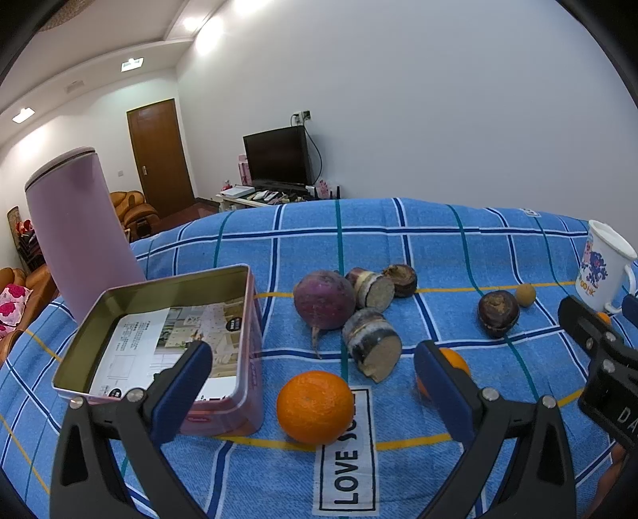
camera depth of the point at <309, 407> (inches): 5
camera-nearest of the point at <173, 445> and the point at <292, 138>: point at <173, 445>
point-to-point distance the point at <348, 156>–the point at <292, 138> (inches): 17
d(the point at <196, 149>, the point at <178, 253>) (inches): 150
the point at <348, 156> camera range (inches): 58
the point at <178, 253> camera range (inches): 13
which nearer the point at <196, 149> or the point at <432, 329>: point at <432, 329>
